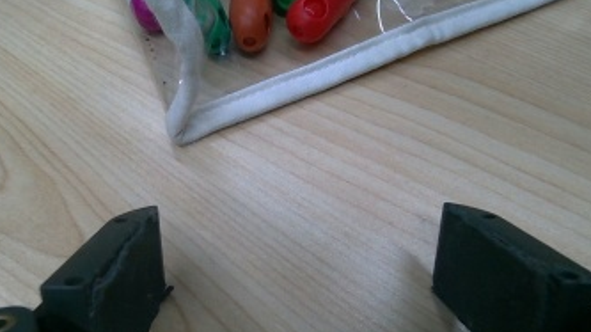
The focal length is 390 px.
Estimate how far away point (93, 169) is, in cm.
12.3
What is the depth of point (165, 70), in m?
0.145
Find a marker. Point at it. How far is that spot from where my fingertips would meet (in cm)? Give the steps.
Where the fingertips would meet: at (297, 230), depth ≈ 11.2 cm
Marker: at (251, 4), depth ≈ 14.0 cm
Ahead = object depth − fingertip depth = 14.0 − 11.2 = 2.8 cm
Right of the fingertips ≈ -1.5 cm
Down from the fingertips ≈ -8.1 cm
Distance = √(ahead² + right² + down²) = √(2.8² + (-1.5)² + (-8.1)²) = 8.7 cm
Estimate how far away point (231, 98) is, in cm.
13.1
